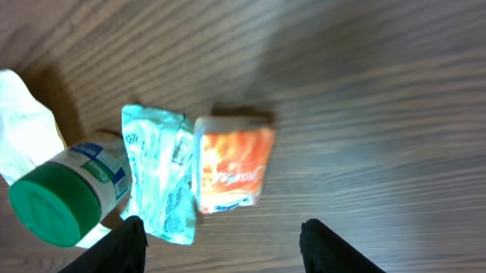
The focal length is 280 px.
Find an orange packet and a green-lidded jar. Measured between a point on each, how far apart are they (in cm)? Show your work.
Orange packet: at (234, 138), depth: about 18.5 cm
Green-lidded jar: at (67, 194), depth: about 19.8 cm
Difference across the image: about 12.7 cm
Depth difference = 19.8 - 18.5 = 1.3 cm
Straight-line distance = sqrt(difference across the image^2 + depth difference^2) = sqrt(12.7^2 + 1.3^2) = 12.8 cm
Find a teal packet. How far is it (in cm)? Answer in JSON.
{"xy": [156, 128], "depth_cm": 22.5}
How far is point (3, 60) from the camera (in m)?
0.268
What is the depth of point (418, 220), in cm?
21.1
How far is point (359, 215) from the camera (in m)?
0.225
